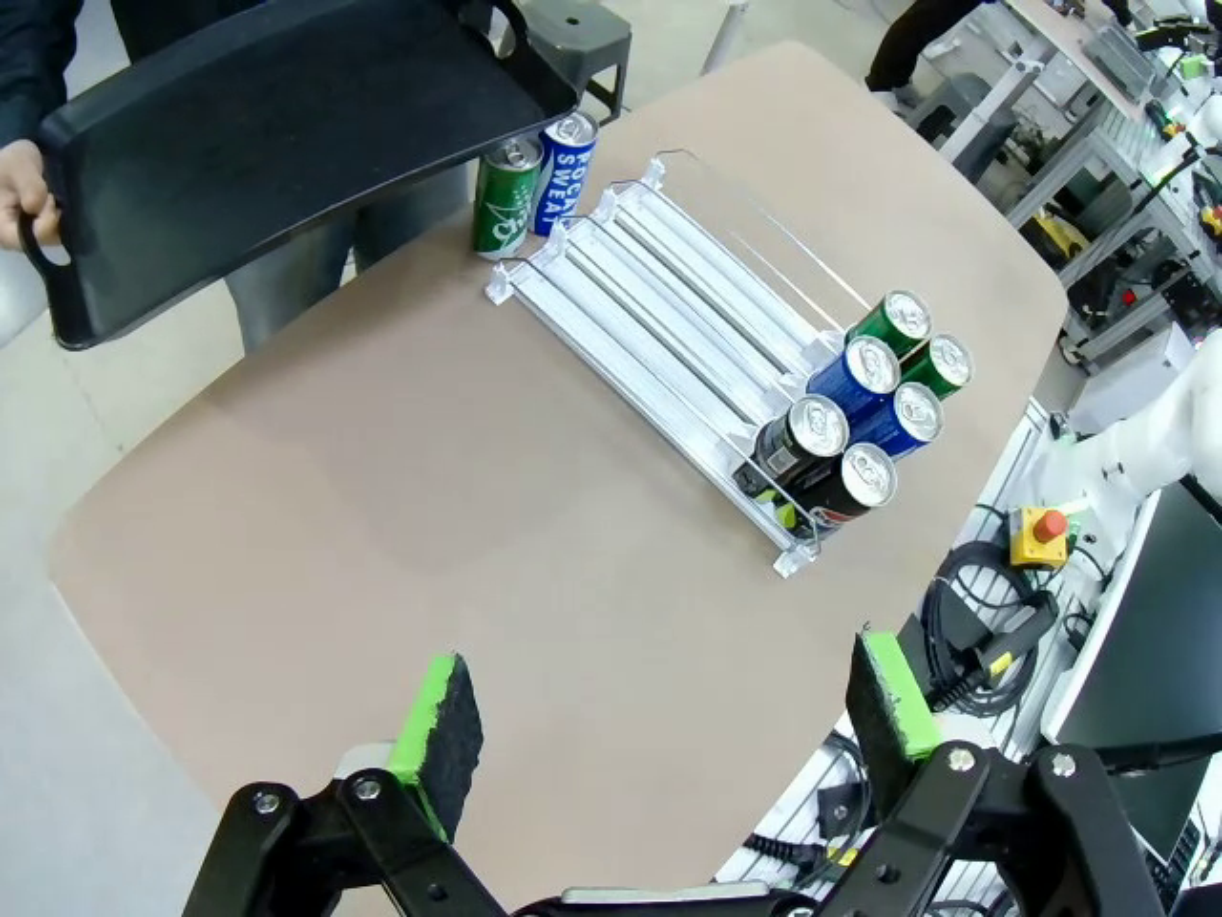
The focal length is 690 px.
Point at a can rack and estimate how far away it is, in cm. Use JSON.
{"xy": [652, 291], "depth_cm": 66.2}
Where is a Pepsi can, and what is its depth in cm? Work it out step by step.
Location: (863, 373)
Endpoints: (836, 358), (881, 403)
Size in the image = sqrt((881 - 836)^2 + (403 - 358)^2) = 64 px
Physical size ≈ 5.1 cm
Depth = focal length * physical size / size in the image = 690 * 5.1 / 64 = 55.0 cm
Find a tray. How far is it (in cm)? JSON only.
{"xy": [294, 109], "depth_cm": 45.7}
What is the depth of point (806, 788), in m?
0.688
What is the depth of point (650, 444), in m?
0.612
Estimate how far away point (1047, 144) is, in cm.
242.9
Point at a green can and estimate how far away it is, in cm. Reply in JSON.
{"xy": [506, 180], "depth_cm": 53.3}
